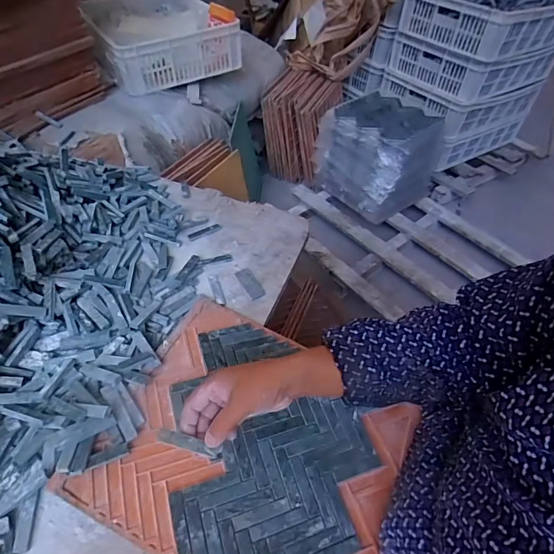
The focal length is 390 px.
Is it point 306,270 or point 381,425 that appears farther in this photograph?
point 306,270

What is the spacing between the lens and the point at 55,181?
0.65m

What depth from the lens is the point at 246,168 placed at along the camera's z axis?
1478mm

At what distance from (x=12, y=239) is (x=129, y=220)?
0.19 m

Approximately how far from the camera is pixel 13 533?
385 mm

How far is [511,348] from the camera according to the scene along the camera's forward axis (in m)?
0.33

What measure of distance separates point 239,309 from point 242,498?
0.26m

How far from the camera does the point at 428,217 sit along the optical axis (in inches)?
54.30

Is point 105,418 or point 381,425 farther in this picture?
point 381,425

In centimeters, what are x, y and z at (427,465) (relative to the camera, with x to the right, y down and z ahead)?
(16.0, 20.0, 40.9)

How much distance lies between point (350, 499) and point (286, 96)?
1342mm

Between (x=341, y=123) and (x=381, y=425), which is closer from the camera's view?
(x=381, y=425)

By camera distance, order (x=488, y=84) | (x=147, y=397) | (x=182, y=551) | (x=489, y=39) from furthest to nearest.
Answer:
(x=488, y=84), (x=489, y=39), (x=147, y=397), (x=182, y=551)

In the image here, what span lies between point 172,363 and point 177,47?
3.353 feet

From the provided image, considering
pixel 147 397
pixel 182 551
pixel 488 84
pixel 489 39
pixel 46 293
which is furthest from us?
pixel 488 84

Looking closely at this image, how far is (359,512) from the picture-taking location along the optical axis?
43.3 centimetres

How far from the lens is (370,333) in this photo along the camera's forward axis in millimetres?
401

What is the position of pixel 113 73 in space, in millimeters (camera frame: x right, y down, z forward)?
(-462, -573, 1088)

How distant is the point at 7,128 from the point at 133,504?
89.0 centimetres

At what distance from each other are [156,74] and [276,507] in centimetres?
118.1

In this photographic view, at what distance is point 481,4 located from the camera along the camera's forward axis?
116.1cm

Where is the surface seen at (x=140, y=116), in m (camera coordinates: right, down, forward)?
(-0.385, -0.450, 1.084)

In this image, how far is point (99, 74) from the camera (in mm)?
1067
